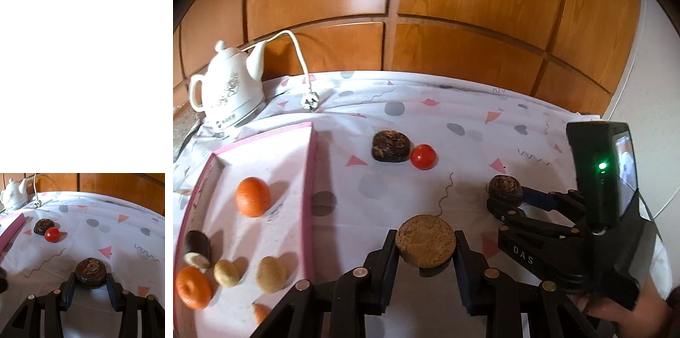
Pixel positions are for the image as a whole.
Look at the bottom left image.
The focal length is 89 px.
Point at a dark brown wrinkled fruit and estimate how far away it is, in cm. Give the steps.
Pixel: (90, 272)
Edges: (75, 273), (107, 273)
Size in the image = 107 - 75 = 32 px
Real size ~ 4.0 cm
Distance = focal length * real size / size in the image = 89 * 4.0 / 32 = 11.1 cm
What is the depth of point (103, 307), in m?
0.094
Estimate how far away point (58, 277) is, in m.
0.115
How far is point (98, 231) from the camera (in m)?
0.184
